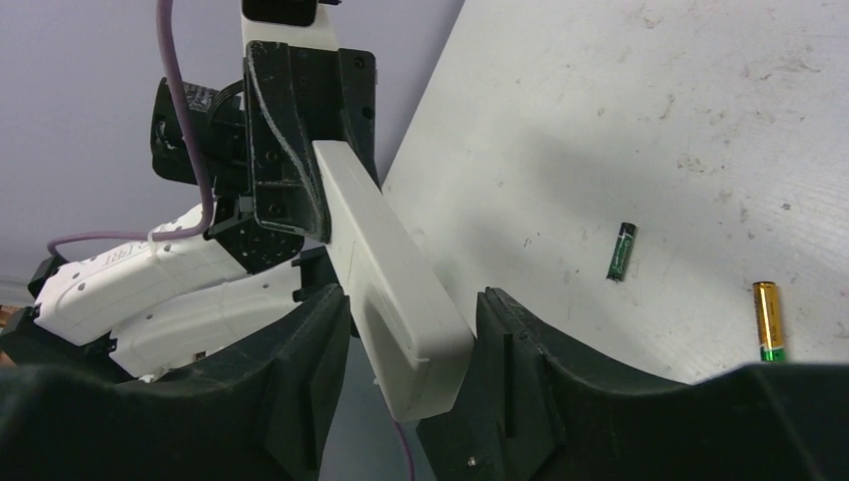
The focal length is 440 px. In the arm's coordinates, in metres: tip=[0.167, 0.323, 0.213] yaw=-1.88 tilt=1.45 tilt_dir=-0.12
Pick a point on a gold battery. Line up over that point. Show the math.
Gold battery: pixel (768, 305)
Where the gripper would land: (412, 293)
Error right in the image ≈ 0.035 m
Error up in the image ≈ 0.022 m, after correcting for the viewing angle (in raw pixels, the point is below the landing spot)
Image right, in the arm's axes = (cos(yaw), sin(yaw)) = (cos(-1.88), sin(-1.88)) = (-0.304, -0.953)
Image up, in the arm's axes = (-sin(yaw), cos(yaw)) = (0.953, -0.304)
Move = error right × image right + error up × image up = 0.035 × (-0.304, -0.953) + 0.022 × (0.953, -0.304) = (0.010, -0.040) m
Goal = tip + move = (0.167, 0.323) + (0.010, -0.040) = (0.177, 0.283) m
Length of the move = √(0.010² + (-0.040)²) = 0.041 m
Already lined up (within 0.02 m)? 0.041 ≥ 0.02, so no
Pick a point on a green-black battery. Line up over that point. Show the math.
Green-black battery: pixel (629, 229)
Where the gripper would land: (412, 293)
Error right in the image ≈ -0.030 m, after correcting for the viewing angle (in raw pixels, the point is right of the landing spot)
Error up in the image ≈ 0.097 m
Image right, in the arm's axes = (cos(yaw), sin(yaw)) = (cos(-1.88), sin(-1.88)) = (-0.304, -0.953)
Image up, in the arm's axes = (-sin(yaw), cos(yaw)) = (0.953, -0.304)
Move = error right × image right + error up × image up = -0.030 × (-0.304, -0.953) + 0.097 × (0.953, -0.304) = (0.102, -0.001) m
Goal = tip + move = (0.167, 0.323) + (0.102, -0.001) = (0.269, 0.322) m
Length of the move = √(0.102² + (-0.001)²) = 0.102 m
Already lined up (within 0.02 m)? 0.102 ≥ 0.02, so no
